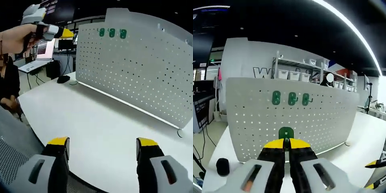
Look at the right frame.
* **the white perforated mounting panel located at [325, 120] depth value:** 349 mm
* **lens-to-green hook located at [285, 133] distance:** 125 mm
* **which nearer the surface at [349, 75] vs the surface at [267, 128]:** the surface at [267, 128]
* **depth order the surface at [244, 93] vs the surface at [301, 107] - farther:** the surface at [301, 107]
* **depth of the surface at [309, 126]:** 324 mm
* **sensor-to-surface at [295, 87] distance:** 279 mm
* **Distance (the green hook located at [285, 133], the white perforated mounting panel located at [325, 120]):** 284 mm
